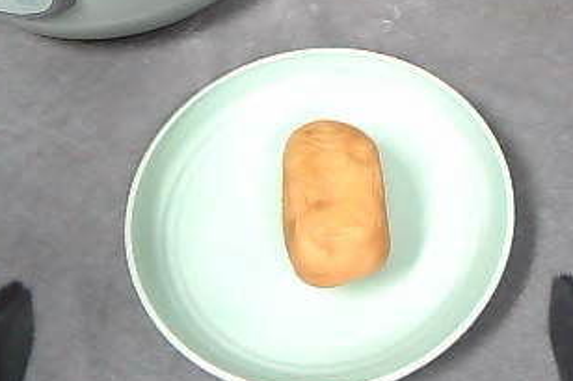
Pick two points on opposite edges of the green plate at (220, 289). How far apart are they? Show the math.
Physical size ≈ 19.7 cm
Edge pixels: (125, 223), (512, 223)
Size in the image = 512 - 125 = 387 px
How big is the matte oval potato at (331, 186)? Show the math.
Physical size ≈ 8.3 cm
Edge pixels: (324, 122), (342, 283)
Size in the image = √((342 - 324)² + (283 - 122)²) = 162 px
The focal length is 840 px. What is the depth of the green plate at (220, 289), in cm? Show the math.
Depth = focal length × physical size / size in the image = 840 × 19.7 / 387 = 42.8 cm
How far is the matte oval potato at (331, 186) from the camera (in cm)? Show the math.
Depth = focal length × physical size / size in the image = 840 × 8.3 / 162 = 43.0 cm
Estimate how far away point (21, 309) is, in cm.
12.0
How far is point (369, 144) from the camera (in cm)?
42.3
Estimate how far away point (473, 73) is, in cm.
49.5
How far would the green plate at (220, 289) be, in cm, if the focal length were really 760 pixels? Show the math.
Depth = focal length × physical size / size in the image = 760 × 19.7 / 387 = 38.7 cm
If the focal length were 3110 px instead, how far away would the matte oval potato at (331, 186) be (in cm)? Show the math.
Depth = focal length × physical size / size in the image = 3110 × 8.3 / 162 = 159.3 cm
